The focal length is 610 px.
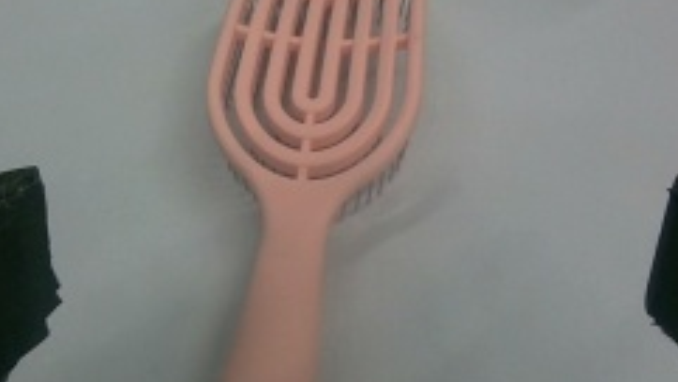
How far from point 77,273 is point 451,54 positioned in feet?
0.561

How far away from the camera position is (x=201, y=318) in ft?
0.655

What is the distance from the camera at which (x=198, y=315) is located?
0.657 feet

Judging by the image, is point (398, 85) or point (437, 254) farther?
point (398, 85)

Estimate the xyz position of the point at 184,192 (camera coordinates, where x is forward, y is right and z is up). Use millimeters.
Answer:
(225, -58, 0)

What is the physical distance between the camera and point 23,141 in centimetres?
24.0

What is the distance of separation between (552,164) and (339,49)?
0.089 meters

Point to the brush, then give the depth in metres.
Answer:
(319,94), 0.209 metres

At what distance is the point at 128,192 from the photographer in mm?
226

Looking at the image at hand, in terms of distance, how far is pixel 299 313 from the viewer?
17.3 cm

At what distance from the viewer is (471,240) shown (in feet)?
0.701

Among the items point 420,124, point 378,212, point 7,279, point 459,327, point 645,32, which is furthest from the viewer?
point 645,32

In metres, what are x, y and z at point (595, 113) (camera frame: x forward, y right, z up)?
(0.241, 0.098, 0.030)

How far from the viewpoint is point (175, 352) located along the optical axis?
0.194 meters

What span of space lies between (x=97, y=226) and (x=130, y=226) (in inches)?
0.50

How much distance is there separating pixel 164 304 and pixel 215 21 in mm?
136

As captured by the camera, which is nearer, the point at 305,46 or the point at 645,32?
the point at 305,46

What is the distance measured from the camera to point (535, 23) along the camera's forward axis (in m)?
0.267
